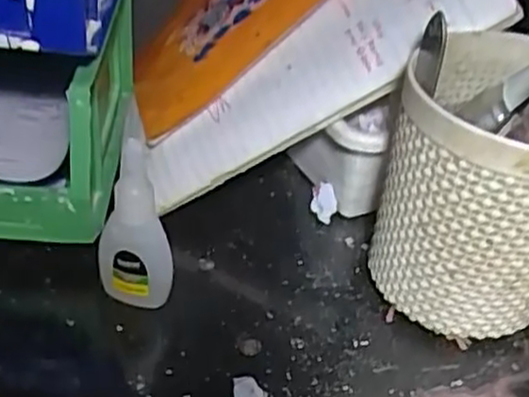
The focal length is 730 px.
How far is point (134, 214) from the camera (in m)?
0.31
